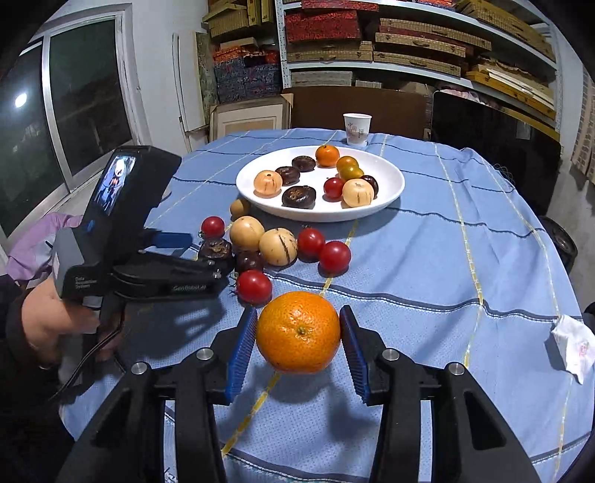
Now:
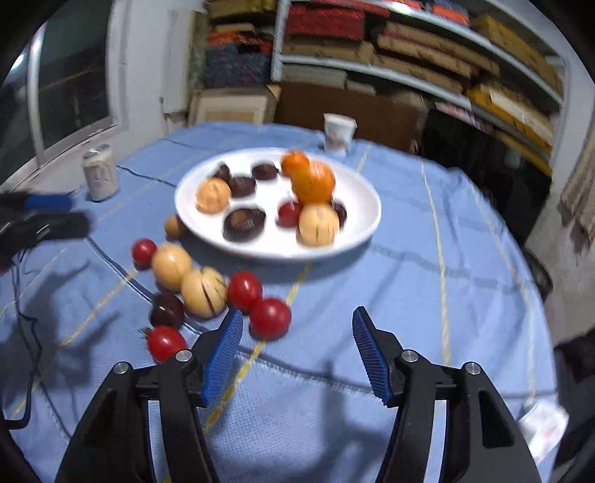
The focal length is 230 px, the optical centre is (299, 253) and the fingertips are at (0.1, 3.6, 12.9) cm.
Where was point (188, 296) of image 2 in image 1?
[268, 248]
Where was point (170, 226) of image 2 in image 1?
[235, 207]
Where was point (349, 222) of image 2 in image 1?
[380, 191]
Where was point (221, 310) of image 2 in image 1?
[295, 258]
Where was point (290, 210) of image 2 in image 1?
[334, 184]
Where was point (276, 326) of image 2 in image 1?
[341, 261]
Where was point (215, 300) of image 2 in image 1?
[290, 249]
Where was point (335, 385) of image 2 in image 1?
[392, 302]
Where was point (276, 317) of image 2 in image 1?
[340, 254]
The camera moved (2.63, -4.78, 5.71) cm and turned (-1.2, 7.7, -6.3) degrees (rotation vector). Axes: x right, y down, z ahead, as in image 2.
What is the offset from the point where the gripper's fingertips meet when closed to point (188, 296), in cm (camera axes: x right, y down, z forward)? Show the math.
Match in image 1: (268, 248)
Lens distortion: too large to triangulate
Estimated depth: about 15.9 cm
Right of the camera: about -8.5 cm
Down from the camera: about 3.3 cm
Offset = (right, down, depth) - fingertips = (-8.5, 3.3, 15.9) - (0.1, 3.6, 12.9) = (-8.6, -0.3, 3.0) cm
Between the fingers? no
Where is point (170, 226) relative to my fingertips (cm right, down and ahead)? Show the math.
Match in image 1: (235, 207)
Lens distortion: too large to triangulate
Estimated depth: about 22.3 cm
Right of the camera: about -14.2 cm
Down from the camera: about -3.0 cm
Offset = (right, down, depth) - fingertips = (-14.2, -3.0, 22.3) - (0.1, 3.6, 12.9) = (-14.3, -6.6, 9.4) cm
Between the fingers? no
